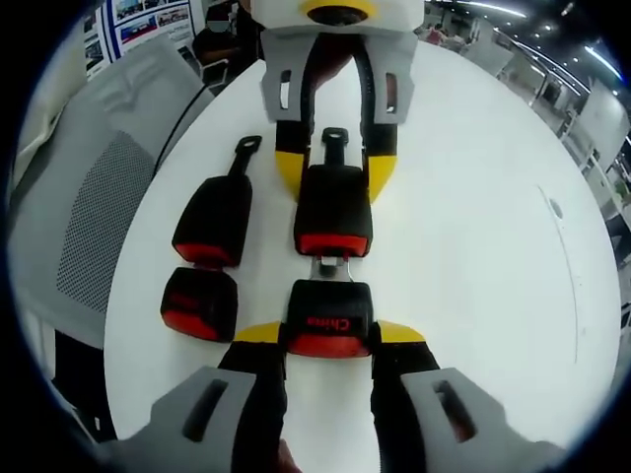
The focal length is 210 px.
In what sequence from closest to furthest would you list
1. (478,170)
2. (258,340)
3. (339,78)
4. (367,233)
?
(258,340) → (367,233) → (478,170) → (339,78)

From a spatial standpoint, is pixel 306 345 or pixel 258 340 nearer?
pixel 258 340

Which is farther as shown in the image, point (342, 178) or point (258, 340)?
point (342, 178)

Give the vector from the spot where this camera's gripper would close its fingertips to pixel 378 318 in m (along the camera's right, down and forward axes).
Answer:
(0.035, -0.005, 0.007)

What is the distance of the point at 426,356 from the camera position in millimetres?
70

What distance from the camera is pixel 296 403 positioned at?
0.339 ft

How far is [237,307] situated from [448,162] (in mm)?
272

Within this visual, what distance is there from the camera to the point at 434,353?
0.117m

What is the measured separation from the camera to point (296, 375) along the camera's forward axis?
4.47 inches

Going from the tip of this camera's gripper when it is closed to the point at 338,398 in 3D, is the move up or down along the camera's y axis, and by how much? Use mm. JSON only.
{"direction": "down", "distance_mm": 43}

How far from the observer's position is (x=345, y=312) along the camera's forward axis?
4.43 inches

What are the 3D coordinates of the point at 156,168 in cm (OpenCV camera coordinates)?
(-22.9, -9.3, 21.1)

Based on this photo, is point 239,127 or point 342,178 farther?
point 239,127

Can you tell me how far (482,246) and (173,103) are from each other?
1.622 feet

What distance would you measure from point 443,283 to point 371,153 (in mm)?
113

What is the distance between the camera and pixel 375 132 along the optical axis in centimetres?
12.2

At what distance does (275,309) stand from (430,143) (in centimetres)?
26.4

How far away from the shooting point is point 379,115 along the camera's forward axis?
0.373 ft

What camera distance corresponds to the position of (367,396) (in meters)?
0.105

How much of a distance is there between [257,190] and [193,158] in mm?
122

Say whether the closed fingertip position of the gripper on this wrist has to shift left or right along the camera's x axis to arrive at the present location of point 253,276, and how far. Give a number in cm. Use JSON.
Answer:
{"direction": "left", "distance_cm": 5.4}

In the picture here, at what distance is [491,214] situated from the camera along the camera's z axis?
0.179 metres

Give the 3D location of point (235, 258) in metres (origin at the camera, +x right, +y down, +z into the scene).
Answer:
(-0.061, 0.016, 0.138)

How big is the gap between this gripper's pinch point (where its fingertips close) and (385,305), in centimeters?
4.4

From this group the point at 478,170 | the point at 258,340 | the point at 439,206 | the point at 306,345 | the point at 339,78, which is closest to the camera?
the point at 258,340

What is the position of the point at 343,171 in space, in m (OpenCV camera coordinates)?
(0.017, -0.049, 0.154)

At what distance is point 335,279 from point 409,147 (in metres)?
0.186
